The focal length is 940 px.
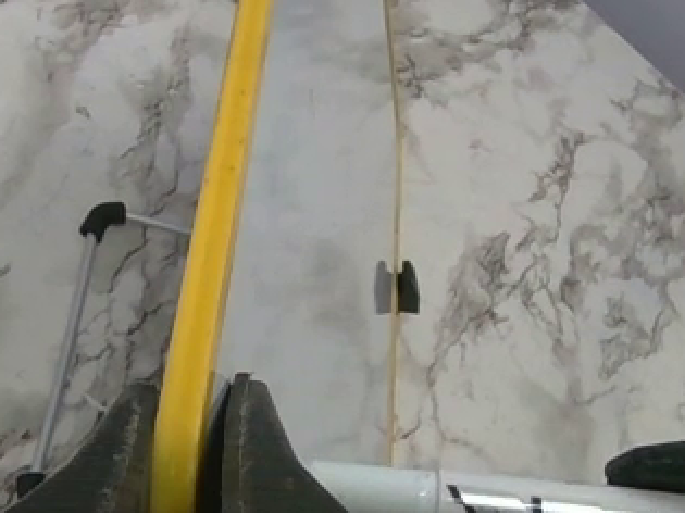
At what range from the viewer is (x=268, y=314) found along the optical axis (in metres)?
0.172

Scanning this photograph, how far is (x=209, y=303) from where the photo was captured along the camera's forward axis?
13.4cm

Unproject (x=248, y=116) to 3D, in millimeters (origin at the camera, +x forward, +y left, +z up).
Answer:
(158, 16, 23)

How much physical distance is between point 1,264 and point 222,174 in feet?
0.915

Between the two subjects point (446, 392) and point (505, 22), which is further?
point (505, 22)

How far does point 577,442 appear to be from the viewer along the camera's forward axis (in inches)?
20.48

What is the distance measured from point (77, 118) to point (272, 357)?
322mm

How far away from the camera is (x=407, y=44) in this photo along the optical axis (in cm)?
63.6

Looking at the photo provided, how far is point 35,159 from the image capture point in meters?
0.433

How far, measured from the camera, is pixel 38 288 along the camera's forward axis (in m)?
0.399

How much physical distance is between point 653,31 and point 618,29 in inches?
1.10

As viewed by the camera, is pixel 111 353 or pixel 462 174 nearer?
pixel 111 353

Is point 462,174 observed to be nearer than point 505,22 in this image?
Yes

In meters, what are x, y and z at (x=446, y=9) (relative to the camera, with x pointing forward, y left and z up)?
(0.684, -0.071, 0.174)

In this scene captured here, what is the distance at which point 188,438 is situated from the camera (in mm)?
121

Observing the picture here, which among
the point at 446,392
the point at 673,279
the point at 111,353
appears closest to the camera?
the point at 111,353

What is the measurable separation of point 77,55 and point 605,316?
0.346 metres

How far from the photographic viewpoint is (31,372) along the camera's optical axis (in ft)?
1.237

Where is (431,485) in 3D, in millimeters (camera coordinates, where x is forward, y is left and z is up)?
(155, -14, -38)

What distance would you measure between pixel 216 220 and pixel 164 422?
0.115 ft

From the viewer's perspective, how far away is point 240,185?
0.493 ft

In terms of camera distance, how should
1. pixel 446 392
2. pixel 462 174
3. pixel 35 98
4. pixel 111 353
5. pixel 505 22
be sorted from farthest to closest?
pixel 505 22 → pixel 462 174 → pixel 446 392 → pixel 35 98 → pixel 111 353

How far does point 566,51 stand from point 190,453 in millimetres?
668
